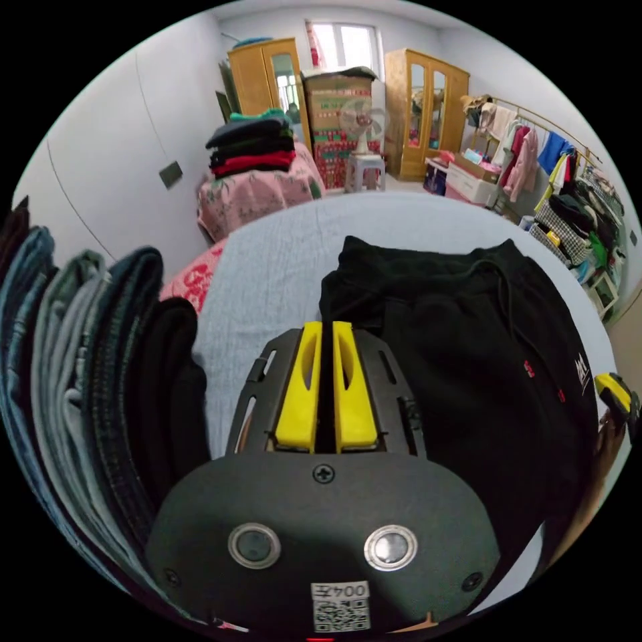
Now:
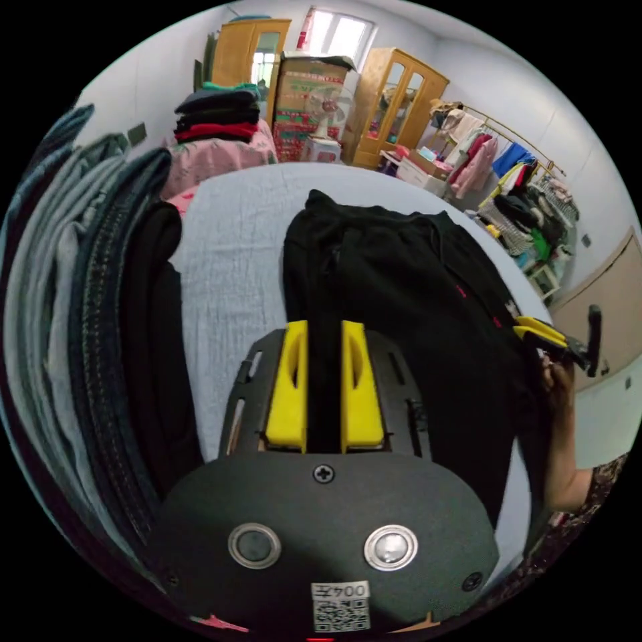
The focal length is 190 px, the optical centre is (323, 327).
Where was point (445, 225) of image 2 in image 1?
[513, 262]
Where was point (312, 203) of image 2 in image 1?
[346, 260]
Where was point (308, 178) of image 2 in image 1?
[346, 218]
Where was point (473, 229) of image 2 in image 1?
[539, 251]
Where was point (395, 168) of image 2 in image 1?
[443, 175]
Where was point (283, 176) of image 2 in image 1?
[317, 219]
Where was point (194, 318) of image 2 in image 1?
[219, 414]
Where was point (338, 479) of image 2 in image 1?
on the gripper
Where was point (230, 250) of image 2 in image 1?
[254, 332]
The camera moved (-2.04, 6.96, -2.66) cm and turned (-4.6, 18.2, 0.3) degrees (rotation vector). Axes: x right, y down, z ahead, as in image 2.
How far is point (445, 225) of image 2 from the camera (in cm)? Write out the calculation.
Match in image 1: (513, 262)
Lens distortion: too large to triangulate
Estimated depth ≈ 25.8 cm
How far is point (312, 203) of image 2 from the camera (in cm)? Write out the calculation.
Match in image 1: (346, 260)
Lens distortion: too large to triangulate
Estimated depth ≈ 19.2 cm
